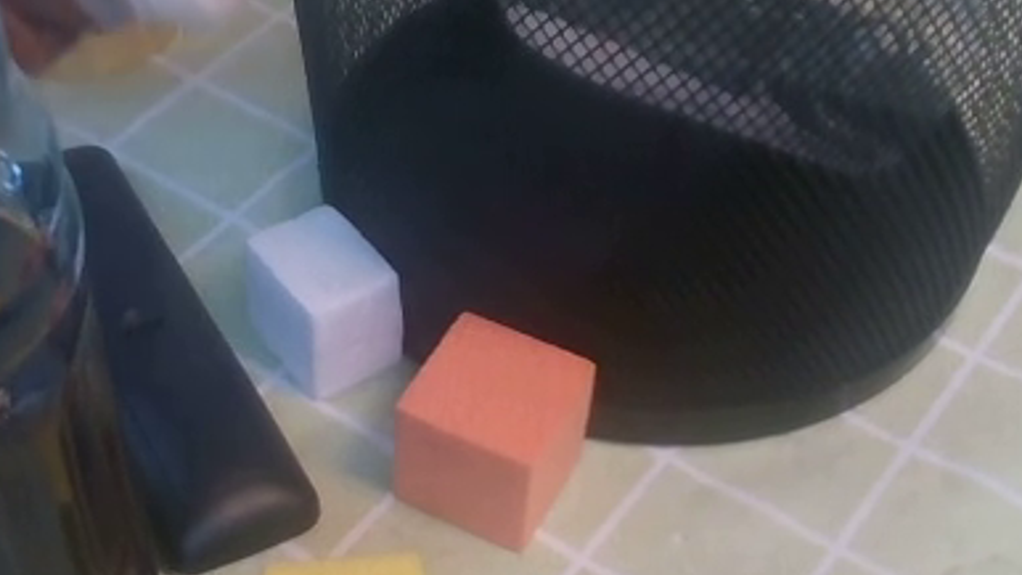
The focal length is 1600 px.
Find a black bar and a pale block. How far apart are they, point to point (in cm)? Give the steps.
Black bar: at (173, 396), depth ≈ 38.2 cm
Pale block: at (324, 295), depth ≈ 38.4 cm
Offset in the image plane ≈ 4.3 cm
Depth offset = 38.4 - 38.2 = 0.2 cm
Total distance = √(offset in the image plane² + depth offset²) = √(4.3² + 0.2²) = 4.3 cm
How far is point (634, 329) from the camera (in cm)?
37.7
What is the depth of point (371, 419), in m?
0.403
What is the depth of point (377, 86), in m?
0.361
